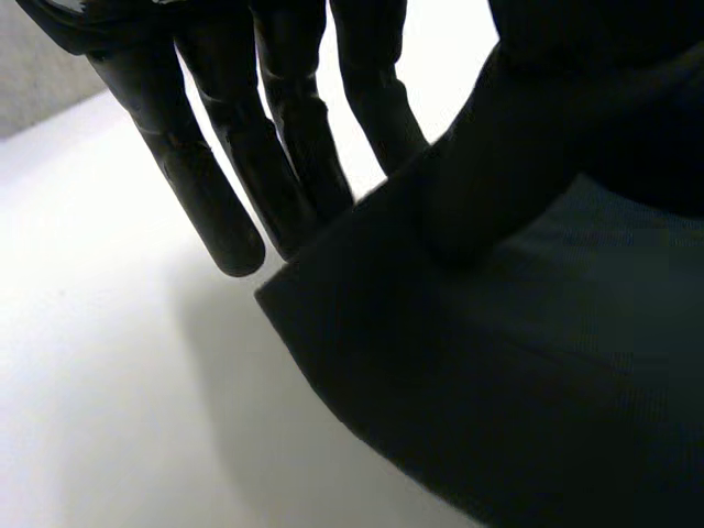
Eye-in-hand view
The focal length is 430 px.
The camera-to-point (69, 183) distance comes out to sixteen inches.
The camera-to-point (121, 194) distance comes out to fifteen inches.
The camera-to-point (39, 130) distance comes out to eighteen inches.
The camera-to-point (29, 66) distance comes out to eighteen inches.
